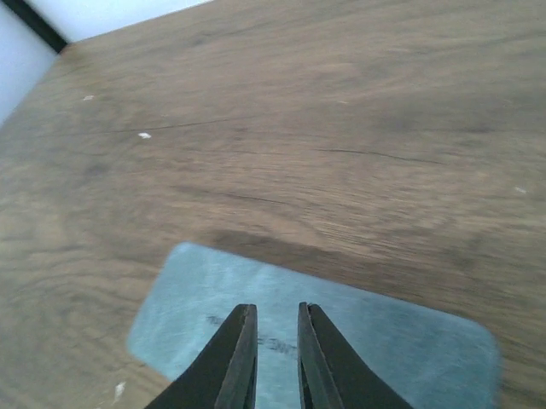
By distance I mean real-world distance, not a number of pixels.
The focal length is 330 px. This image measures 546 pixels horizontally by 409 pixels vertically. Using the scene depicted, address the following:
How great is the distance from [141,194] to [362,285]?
0.206 metres

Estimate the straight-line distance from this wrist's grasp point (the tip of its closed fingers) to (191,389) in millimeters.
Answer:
44

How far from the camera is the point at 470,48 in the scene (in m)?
0.221

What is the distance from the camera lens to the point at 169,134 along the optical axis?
1.057 feet

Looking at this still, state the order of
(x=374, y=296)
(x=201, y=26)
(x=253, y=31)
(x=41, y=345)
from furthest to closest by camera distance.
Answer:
(x=201, y=26)
(x=253, y=31)
(x=41, y=345)
(x=374, y=296)

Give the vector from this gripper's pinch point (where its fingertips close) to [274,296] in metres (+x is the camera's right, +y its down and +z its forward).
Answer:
(0.000, 0.008, 0.056)

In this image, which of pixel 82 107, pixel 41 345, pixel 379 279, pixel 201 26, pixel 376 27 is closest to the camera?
pixel 379 279

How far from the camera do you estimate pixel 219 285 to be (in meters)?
0.166

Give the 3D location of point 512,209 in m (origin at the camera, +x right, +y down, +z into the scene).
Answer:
(0.117, 0.002, 0.160)

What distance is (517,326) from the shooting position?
0.447 ft

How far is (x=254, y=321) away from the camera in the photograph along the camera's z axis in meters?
0.092

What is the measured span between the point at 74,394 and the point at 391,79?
0.301m

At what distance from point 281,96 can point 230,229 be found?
125 mm

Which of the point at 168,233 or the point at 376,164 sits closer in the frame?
the point at 376,164

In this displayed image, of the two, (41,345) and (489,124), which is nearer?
(489,124)

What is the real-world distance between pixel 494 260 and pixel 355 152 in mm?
101

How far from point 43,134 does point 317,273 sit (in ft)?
1.509

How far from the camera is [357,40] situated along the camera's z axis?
27.5 cm

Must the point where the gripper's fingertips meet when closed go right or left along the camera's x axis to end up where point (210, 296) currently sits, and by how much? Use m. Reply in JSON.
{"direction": "left", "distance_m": 0.032}

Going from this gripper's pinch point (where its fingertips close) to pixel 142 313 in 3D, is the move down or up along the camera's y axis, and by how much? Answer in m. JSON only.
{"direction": "down", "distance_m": 0.025}

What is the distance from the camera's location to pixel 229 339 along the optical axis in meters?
0.071

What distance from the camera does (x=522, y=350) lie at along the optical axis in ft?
0.432

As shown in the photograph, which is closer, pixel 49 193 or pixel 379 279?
pixel 379 279

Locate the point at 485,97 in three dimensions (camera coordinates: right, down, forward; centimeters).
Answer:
(12.9, -6.4, 19.7)

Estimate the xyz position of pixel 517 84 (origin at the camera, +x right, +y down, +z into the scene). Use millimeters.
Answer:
(144, -70, 193)

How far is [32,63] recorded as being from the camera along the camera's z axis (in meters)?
0.642

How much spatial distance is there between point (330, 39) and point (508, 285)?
239 millimetres
